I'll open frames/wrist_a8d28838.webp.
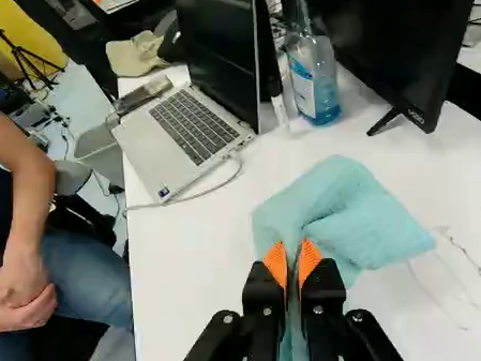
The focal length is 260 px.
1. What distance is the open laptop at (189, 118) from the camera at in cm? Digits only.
61.0
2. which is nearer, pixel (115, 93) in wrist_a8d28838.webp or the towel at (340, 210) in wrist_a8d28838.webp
towel at (340, 210) in wrist_a8d28838.webp
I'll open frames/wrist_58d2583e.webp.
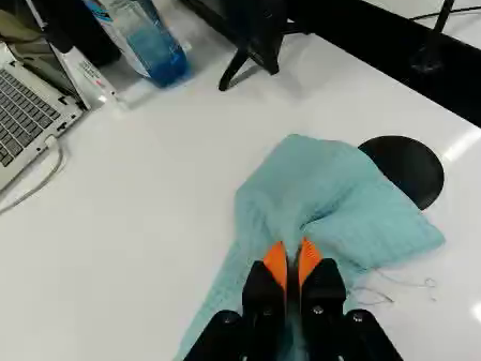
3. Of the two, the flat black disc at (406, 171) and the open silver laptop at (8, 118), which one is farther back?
open silver laptop
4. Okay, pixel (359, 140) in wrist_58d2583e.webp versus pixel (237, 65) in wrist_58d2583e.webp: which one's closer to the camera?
pixel (359, 140) in wrist_58d2583e.webp
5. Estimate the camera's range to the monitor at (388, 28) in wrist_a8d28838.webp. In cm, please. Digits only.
32.6
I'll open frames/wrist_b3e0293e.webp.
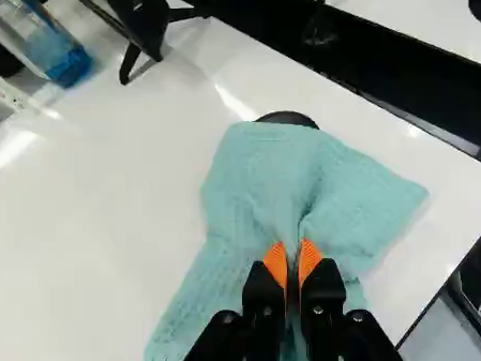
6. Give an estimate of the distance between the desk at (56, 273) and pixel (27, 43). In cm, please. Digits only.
28.1
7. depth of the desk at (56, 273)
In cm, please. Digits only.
28.2
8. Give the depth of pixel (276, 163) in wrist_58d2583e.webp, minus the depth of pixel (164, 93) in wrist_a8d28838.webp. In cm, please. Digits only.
-49.6
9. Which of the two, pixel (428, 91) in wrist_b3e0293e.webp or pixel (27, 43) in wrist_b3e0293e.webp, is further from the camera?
pixel (27, 43) in wrist_b3e0293e.webp
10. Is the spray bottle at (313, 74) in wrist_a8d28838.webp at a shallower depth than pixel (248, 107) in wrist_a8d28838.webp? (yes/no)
yes
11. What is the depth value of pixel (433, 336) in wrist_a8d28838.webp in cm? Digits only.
21.4
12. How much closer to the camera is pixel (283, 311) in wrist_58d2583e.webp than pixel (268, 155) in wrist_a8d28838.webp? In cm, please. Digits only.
34.8
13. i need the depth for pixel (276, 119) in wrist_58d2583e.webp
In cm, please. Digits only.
31.0
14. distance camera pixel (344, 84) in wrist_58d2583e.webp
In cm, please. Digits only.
30.3
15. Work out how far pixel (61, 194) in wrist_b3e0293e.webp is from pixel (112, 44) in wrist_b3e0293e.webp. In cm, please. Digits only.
24.9
